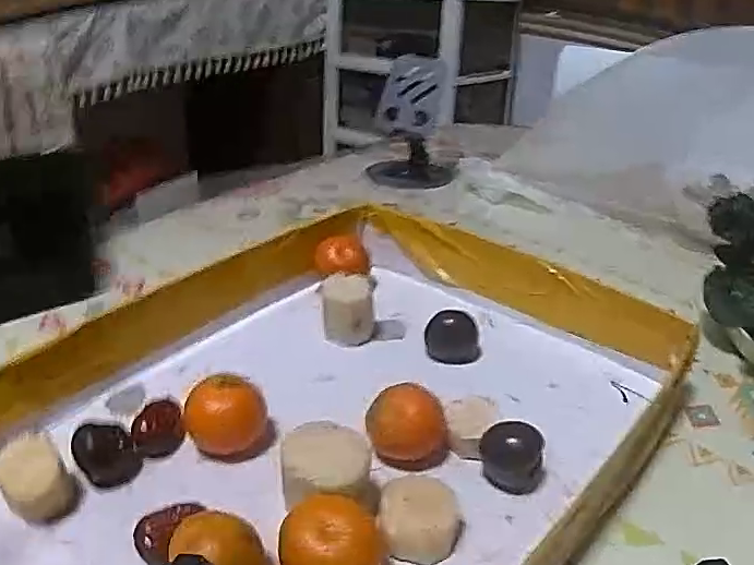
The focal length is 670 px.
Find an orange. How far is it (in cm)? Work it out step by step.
Pixel: (328, 542)
Opposite edges: (278, 548), (385, 548)
Size in pixels = 385 - 278 = 107 px
Actual size ≈ 3.6 cm
Distance from the camera = focal length × actual size / size in pixels = 670 × 3.6 / 107 = 22.5 cm
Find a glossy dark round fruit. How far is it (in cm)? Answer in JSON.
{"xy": [105, 454], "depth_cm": 25.0}
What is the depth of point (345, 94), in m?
1.61
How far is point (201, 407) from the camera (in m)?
0.27
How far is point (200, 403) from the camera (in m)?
0.27
